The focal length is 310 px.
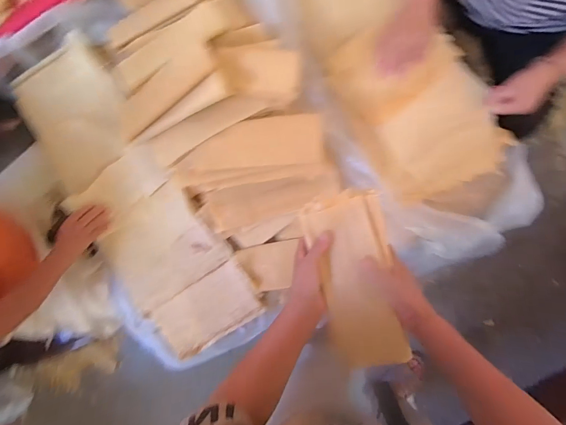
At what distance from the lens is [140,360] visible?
135.6cm

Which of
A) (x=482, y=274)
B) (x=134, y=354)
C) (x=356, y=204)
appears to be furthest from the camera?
(x=134, y=354)

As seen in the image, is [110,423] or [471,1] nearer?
[471,1]

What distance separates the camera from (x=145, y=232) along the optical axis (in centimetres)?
80.9

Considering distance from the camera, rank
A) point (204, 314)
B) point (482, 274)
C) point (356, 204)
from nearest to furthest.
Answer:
point (356, 204) < point (204, 314) < point (482, 274)

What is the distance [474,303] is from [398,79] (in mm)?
918

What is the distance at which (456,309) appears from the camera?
119.4 centimetres

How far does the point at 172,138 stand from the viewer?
25.98 inches

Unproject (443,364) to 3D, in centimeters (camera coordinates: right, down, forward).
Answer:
(22.7, 21.4, 43.8)

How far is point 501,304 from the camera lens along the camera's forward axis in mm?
1165

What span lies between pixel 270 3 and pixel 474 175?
2.071 feet

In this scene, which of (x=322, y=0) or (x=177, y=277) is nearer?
(x=322, y=0)

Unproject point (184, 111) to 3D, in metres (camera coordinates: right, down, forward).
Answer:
(-0.200, -0.206, 0.632)

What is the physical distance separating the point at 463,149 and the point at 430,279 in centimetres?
61.5

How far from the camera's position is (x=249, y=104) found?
64.4 centimetres

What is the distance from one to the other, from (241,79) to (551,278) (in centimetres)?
130.0

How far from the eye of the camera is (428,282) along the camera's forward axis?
119.7cm

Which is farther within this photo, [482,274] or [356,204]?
[482,274]

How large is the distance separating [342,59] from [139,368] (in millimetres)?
1441

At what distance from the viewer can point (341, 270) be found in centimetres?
48.8

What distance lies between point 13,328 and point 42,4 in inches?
30.80

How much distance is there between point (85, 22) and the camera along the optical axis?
30.66 inches

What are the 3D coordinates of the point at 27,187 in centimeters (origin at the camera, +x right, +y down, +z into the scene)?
(-72.7, -7.2, 88.4)
